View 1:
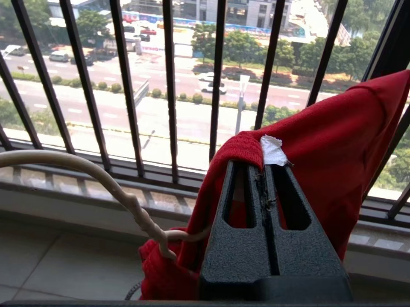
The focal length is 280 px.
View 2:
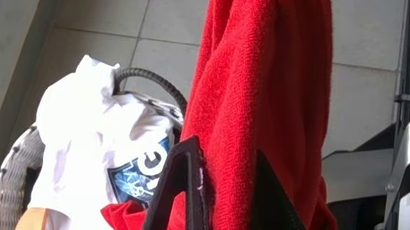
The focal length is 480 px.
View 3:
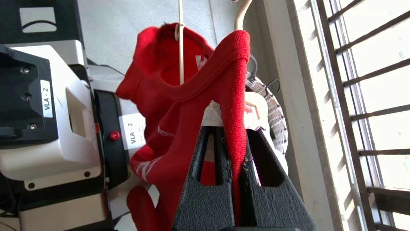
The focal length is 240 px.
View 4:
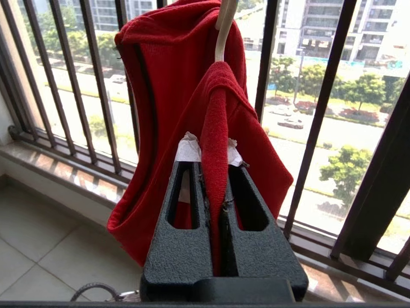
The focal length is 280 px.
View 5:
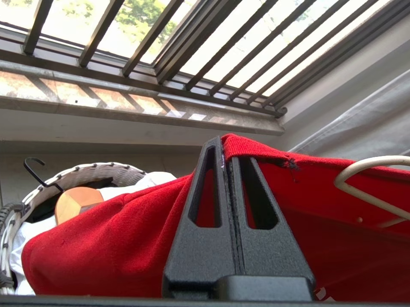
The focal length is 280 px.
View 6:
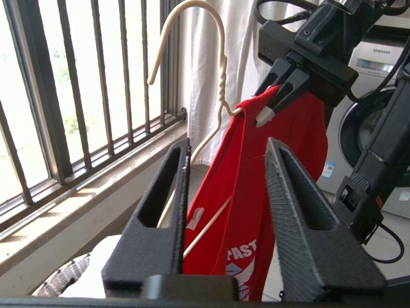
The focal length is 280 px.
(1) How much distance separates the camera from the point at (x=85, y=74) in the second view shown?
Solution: 71.9 centimeters.
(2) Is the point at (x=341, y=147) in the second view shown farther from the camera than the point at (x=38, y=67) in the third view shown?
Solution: Yes.
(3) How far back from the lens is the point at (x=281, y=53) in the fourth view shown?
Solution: 59.8 centimeters.
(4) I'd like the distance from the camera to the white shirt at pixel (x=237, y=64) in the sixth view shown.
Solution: 85.7 centimeters.
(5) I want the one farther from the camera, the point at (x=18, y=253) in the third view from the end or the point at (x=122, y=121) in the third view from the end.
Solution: The point at (x=18, y=253) in the third view from the end.
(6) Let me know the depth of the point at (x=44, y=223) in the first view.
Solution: 125.4 centimeters.
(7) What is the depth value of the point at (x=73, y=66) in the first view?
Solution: 87.2 centimeters.
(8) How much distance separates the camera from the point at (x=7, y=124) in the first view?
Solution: 109.7 centimeters.
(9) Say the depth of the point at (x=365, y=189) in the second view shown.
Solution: 74.3 centimeters.
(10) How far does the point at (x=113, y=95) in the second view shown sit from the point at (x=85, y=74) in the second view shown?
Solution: 5.7 centimeters.
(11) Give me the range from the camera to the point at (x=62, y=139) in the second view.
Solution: 70.0 centimeters.
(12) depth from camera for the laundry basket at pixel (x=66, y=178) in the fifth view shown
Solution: 55.6 centimeters.
